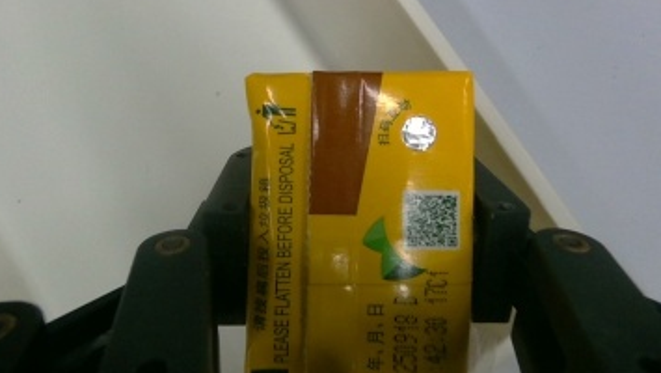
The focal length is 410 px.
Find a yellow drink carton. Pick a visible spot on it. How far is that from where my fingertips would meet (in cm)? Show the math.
Where the fingertips would meet: at (357, 187), depth: about 11.2 cm
Yellow drink carton: at (360, 221), depth: about 7.5 cm
Ahead = object depth - fingertip depth = 7.5 - 11.2 = -3.7 cm
Right of the fingertips: about -0.2 cm
Down from the fingertips: about 0.4 cm
Straight-line distance = sqrt(ahead^2 + right^2 + down^2) = sqrt((-3.7)^2 + (-0.2)^2 + 0.4^2) = 3.7 cm
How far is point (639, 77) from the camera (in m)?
0.19
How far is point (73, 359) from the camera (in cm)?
6.2
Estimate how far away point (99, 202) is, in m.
0.19
